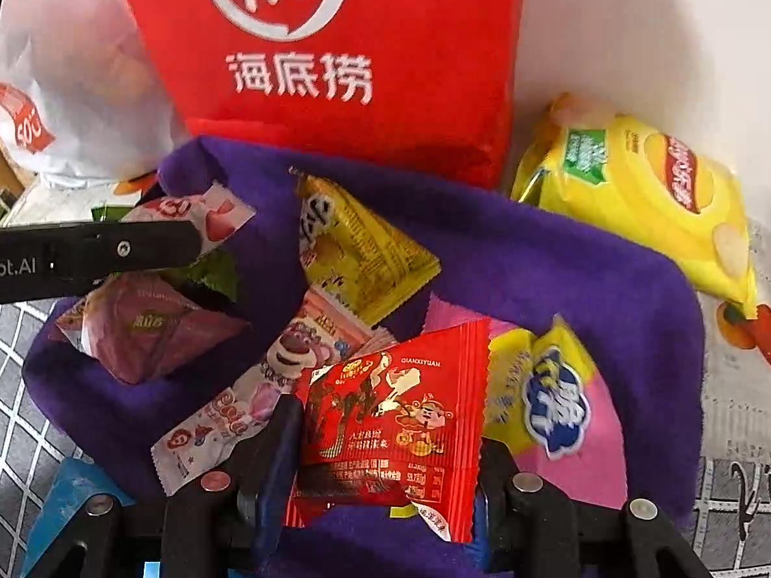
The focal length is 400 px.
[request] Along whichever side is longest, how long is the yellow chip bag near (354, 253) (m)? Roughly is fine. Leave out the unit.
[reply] 0.07
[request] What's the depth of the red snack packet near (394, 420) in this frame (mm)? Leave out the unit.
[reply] 91
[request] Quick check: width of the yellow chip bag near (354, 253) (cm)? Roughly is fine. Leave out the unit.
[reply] 5
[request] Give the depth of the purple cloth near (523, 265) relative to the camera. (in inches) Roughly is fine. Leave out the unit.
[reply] 8
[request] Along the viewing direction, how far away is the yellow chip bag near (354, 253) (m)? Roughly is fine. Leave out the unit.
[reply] 0.19
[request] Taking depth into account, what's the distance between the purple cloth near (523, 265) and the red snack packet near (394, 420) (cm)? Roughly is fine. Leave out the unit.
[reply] 14
